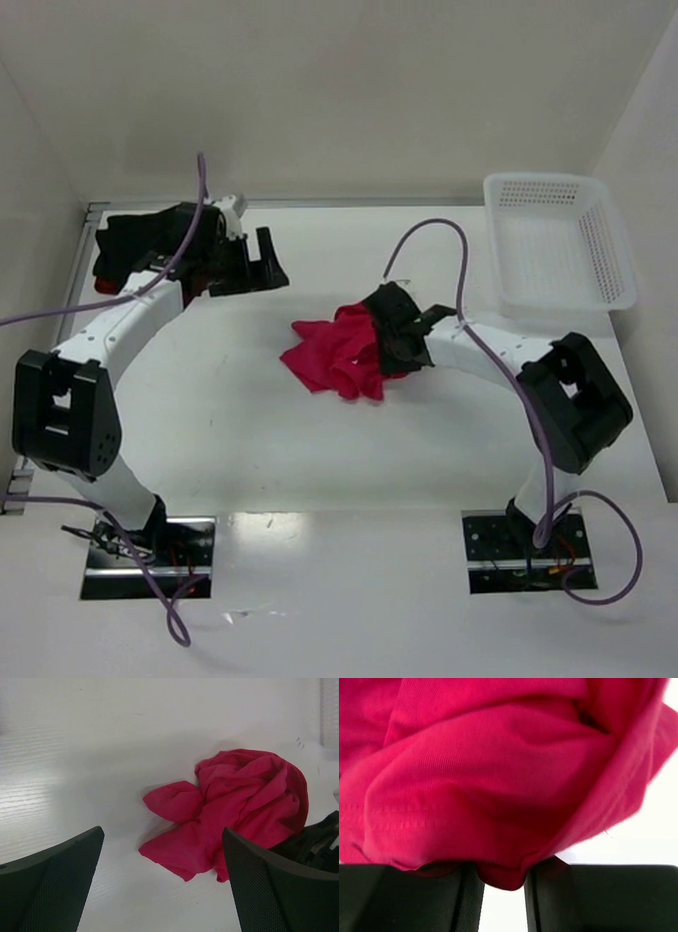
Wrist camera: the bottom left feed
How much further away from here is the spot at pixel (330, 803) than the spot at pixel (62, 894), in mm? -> about 406 mm
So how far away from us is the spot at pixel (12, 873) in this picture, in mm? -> about 67 mm
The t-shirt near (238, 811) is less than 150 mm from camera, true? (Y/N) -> N
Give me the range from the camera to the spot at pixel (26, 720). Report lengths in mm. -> about 233 mm
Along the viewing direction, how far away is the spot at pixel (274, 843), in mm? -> about 305 mm
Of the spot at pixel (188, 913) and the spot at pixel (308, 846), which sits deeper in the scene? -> the spot at pixel (188, 913)
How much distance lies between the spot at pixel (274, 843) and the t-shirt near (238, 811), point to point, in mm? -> about 73 mm
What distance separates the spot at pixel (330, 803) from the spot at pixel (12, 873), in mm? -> about 621 mm
